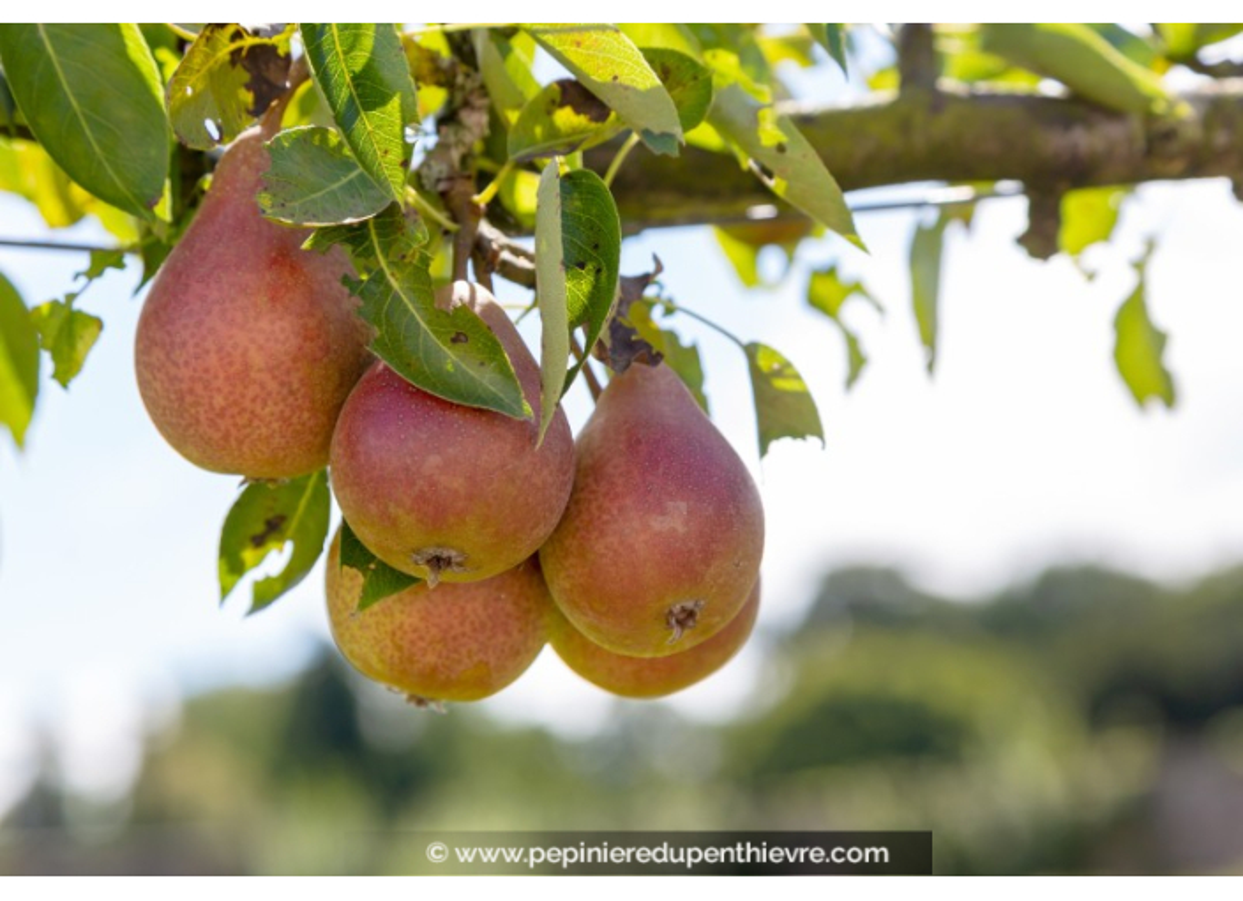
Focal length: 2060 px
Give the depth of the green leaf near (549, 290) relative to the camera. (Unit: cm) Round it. 57 cm
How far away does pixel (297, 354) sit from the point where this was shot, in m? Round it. 0.61 m
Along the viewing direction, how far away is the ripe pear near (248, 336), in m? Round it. 0.61 m
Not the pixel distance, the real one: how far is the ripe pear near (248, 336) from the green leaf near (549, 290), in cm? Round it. 10 cm
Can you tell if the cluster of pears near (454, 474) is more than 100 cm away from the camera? no
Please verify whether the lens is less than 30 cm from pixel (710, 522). no
